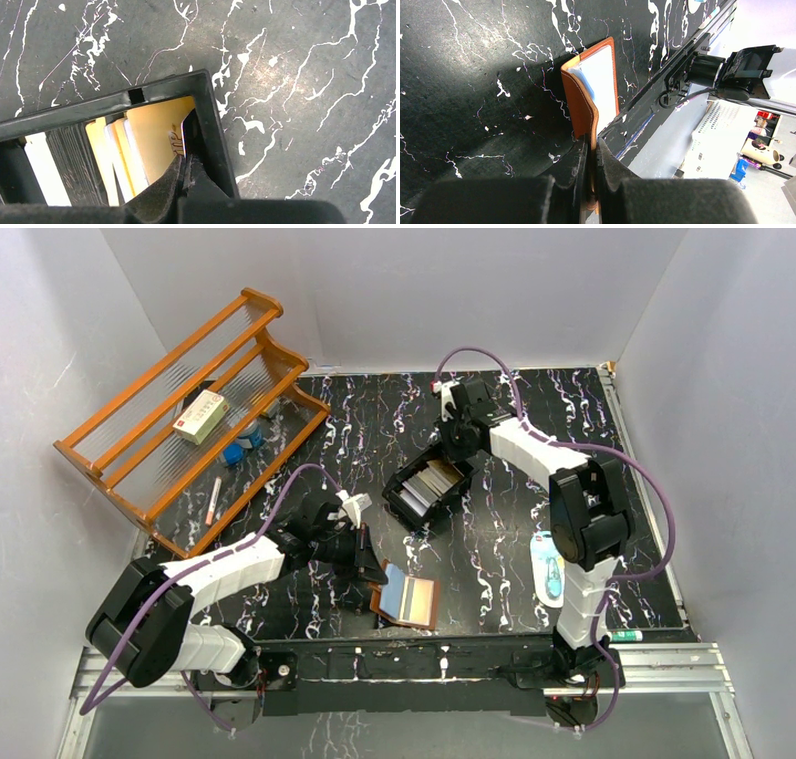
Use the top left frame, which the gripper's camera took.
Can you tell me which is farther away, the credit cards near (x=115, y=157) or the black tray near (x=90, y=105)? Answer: the credit cards
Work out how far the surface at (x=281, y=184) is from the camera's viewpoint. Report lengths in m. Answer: 0.213 m
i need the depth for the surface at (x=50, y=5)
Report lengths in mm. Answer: 200 mm
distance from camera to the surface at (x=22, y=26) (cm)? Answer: 20.4 cm
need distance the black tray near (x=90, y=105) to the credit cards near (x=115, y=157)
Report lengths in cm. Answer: 4.3 cm
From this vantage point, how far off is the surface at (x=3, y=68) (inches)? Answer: 8.3 in
